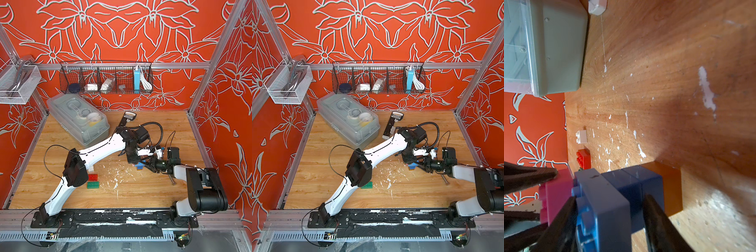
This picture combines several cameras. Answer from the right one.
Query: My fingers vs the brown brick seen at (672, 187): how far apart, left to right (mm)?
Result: right 48 millimetres
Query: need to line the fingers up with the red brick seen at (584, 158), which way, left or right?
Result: left
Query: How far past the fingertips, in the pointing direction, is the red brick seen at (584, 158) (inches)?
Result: around 8.6 inches
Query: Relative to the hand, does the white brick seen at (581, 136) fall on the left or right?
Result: left
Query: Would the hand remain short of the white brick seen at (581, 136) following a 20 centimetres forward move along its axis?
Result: yes
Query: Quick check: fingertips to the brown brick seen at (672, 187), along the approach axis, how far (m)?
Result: around 0.016 metres
